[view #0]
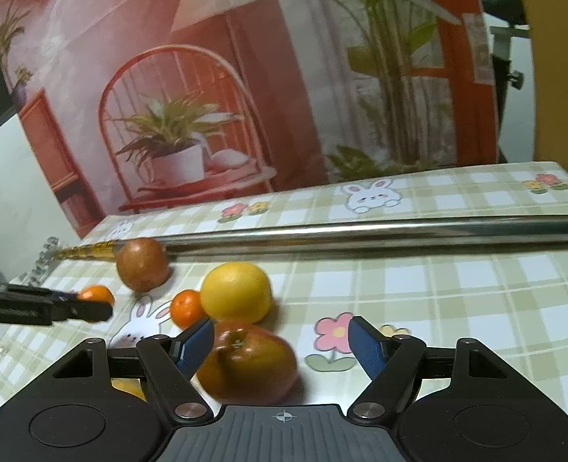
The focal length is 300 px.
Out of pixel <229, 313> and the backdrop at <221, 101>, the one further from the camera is the backdrop at <221, 101>.
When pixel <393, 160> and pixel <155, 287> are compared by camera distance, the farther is pixel <393, 160>.
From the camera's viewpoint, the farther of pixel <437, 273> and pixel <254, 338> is pixel <437, 273>.
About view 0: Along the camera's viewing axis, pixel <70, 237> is nine hundred forty-two millimetres out.
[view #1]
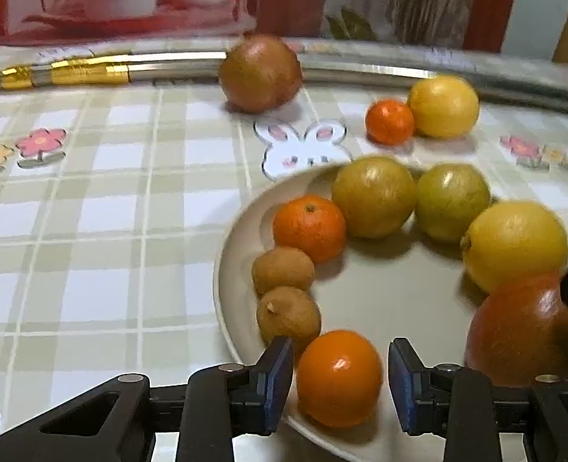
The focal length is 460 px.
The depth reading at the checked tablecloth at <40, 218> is two hundred fifty-eight millimetres.
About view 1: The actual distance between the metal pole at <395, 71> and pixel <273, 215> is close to two hundred fifty-three millimetres.
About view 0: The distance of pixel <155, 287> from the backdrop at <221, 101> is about four hundred eighteen millimetres.
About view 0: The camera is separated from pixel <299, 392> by one hundred eighty-seven millimetres.
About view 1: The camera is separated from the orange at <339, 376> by one hundred forty-two millimetres.
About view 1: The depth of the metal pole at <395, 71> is four hundred seventeen millimetres.
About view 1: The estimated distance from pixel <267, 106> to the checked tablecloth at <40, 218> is one hundred ninety millimetres.
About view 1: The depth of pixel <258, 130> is three hundred forty-nine millimetres.
